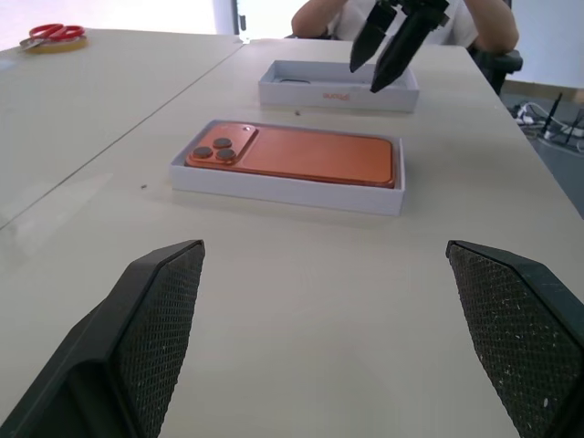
(1) Which is farther from the spot the photo was taken from, the point at (150, 401) or the phone at (301, 155)? Answer in a sentence.
Solution: Of the pair the point at (150, 401) and the phone at (301, 155), the one farther out is the phone at (301, 155).
(2) Please identify which of the point at (364, 201) and the point at (137, 109) is nearest the camera. Answer in a sentence.
Solution: Of the point at (364, 201) and the point at (137, 109), the one in front from the camera's view is the point at (364, 201).
(3) Estimate the depth separation of the point at (142, 205) relative to the point at (139, 286). Answer in a sentence.
Solution: Along the optical axis, the point at (142, 205) is offset behind the point at (139, 286) by 193 millimeters.
(4) the depth at the point at (255, 203)? Answer in a sentence.
Solution: The photo places the point at (255, 203) at a depth of 265 millimeters.
(5) The point at (364, 201) from the phone at (301, 155), distance? Answer in a sentence.
Solution: The distance from the point at (364, 201) to the phone at (301, 155) is 65 millimeters.
(6) How far back from the lens is the point at (376, 123)? Answer in a sentence.
Solution: The point at (376, 123) is at a depth of 377 millimeters.
